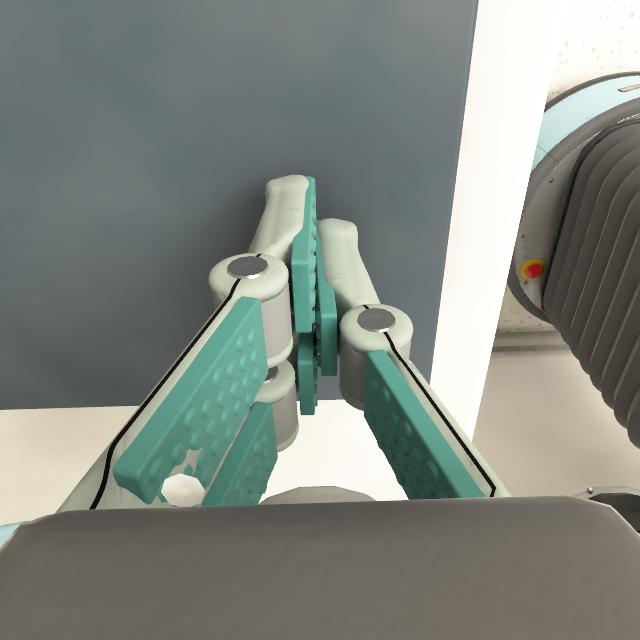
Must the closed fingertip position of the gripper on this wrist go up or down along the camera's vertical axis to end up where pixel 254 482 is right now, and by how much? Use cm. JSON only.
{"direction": "down", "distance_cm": 4.4}

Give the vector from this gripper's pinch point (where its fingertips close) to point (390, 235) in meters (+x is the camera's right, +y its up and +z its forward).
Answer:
(0.024, 0.015, 0.022)

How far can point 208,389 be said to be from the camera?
6.9 cm

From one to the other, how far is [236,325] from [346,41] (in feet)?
0.29

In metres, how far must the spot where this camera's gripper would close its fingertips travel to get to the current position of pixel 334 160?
0.04

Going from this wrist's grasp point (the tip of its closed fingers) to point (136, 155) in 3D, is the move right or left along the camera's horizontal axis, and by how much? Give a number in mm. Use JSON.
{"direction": "left", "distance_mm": 52}

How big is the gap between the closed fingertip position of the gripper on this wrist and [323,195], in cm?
2.9

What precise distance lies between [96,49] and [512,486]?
1.07 m

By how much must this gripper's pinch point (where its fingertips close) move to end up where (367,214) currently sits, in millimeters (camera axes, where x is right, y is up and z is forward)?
(16, 20, 18)

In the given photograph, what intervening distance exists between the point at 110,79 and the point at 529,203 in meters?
0.91

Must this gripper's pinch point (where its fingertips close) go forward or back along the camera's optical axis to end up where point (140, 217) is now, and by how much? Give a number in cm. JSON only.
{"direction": "forward", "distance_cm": 1.9}

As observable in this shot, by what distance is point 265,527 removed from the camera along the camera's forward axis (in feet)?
0.07

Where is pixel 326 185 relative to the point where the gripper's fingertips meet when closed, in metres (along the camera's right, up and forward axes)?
(0.003, 0.028, 0.013)

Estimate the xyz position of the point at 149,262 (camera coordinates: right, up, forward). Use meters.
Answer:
(-0.057, 0.019, 0.160)

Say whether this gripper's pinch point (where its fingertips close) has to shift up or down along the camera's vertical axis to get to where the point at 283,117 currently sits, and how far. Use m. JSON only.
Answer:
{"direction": "up", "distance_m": 0.044}

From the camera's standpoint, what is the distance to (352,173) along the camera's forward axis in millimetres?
143

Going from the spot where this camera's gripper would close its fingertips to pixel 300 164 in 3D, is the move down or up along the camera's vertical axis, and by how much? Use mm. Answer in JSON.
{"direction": "up", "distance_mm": 33}

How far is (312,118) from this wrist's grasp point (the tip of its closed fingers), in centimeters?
4.3

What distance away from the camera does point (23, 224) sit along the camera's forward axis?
0.15 metres

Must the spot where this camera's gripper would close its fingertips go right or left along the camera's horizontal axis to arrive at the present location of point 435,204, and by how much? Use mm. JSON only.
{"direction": "right", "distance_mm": 37}
